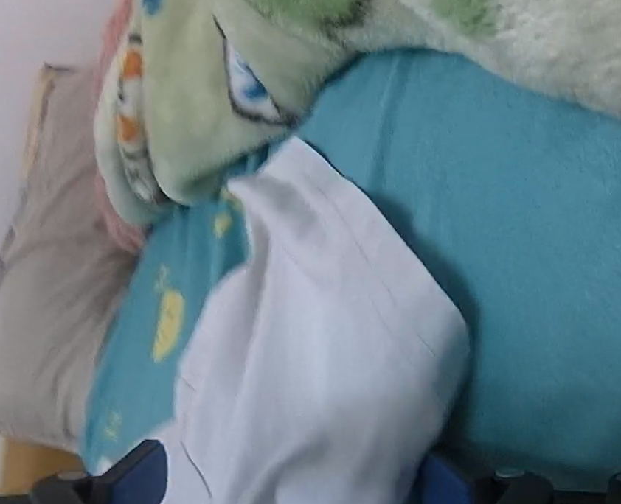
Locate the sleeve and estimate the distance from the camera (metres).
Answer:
(319, 343), 0.185 metres

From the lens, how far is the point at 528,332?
0.118 metres

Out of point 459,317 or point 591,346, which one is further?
point 459,317

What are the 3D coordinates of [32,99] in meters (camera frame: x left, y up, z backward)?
(0.532, 0.313, -0.942)

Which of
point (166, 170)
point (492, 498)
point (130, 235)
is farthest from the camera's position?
point (130, 235)

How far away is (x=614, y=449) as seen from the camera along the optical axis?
8.9 cm

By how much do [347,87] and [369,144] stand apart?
1.81 inches

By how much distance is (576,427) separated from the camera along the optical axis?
10.0 cm

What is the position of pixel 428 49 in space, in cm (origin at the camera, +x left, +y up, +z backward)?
(-4.2, 7.3, -18.4)

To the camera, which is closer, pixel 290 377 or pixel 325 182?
pixel 290 377

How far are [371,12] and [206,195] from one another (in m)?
0.295

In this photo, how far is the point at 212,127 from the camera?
0.336 meters

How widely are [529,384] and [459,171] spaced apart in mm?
67

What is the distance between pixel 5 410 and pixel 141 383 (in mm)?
468

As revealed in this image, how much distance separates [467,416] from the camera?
132 mm

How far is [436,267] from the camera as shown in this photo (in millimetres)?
156

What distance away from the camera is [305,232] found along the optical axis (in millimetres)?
221

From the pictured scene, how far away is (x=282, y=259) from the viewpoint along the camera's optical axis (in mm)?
239
